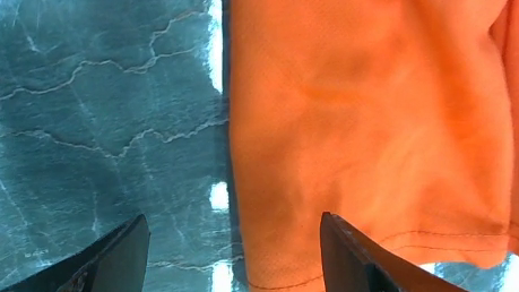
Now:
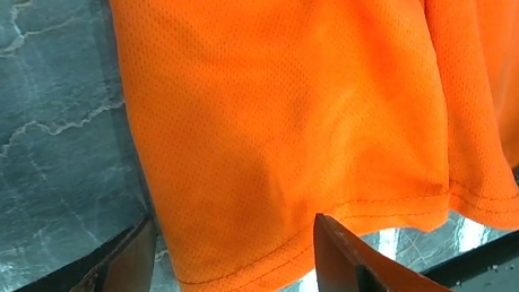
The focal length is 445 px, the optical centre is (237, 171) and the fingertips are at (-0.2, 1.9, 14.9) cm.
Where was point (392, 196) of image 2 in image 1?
[453, 231]
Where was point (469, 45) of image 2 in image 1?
out of view
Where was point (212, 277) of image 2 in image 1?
[283, 285]
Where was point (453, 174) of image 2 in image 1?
[515, 217]
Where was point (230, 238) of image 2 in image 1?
[303, 251]
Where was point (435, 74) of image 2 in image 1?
[507, 120]
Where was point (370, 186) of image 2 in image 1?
[432, 219]
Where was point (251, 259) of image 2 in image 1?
[320, 273]
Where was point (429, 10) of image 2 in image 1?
[506, 63]
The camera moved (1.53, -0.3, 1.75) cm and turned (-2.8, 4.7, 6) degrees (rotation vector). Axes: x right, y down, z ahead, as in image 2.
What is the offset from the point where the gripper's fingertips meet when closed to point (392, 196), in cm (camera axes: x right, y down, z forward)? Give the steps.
Same point in image 1: (453, 231)
Lens distortion: small
Without the rotation = (453, 231) rotated by (2.8, -4.7, -6) degrees = (413, 187)
Parallax in x = 413 − 392 = 21 px
Pixels from centre = 413 − 237 = 176 px
Depth = (focal length × move right − pixels from centre × move ahead) ÷ parallax = (445 × 1.53 − 176 × 1.75) ÷ 21 = (680.85 − 308) ÷ 21 = 372.85 ÷ 21 = 17.8 cm
Right of the camera = (x − centre x) × depth ÷ focal length = (392 − 237) × 17.8 ÷ 445 = 6.2 cm
Down from the camera = (y − centre y) × depth ÷ focal length = (196 − 171) × 17.8 ÷ 445 = 1.0 cm
Offset = (right, down, depth) − fingertips = (6.2, 1.0, 17.8) − (-0.2, 1.9, 14.9) = (6.4, -0.9, 2.9) cm
If I closed now, would that point be between the fingertips? no
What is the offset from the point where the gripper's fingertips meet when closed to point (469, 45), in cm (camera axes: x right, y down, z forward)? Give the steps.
Same point in image 1: out of view, so can't triangulate
Depth ≈ 15.2 cm
Right of the camera = (x − centre x) × depth ÷ focal length = (469 − 237) × 15.2 ÷ 445 = 7.9 cm
Down from the camera = (y − centre y) × depth ÷ focal length = (45 − 171) × 15.2 ÷ 445 = -4.3 cm
Offset = (right, down, depth) − fingertips = (7.9, -4.3, 15.2) − (-0.2, 1.9, 14.9) = (8.1, -6.2, 0.3) cm
If I closed now, would that point be between the fingertips? no
